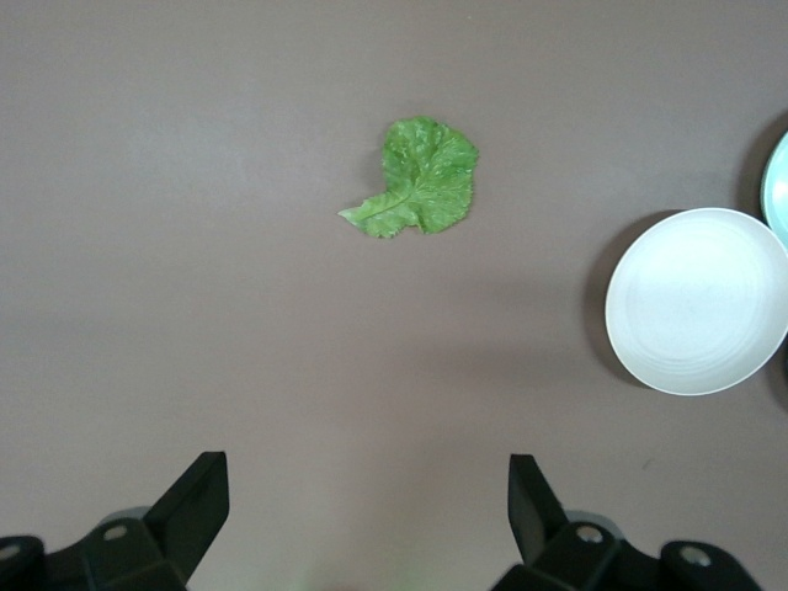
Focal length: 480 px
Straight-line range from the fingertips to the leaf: 44.3 cm.
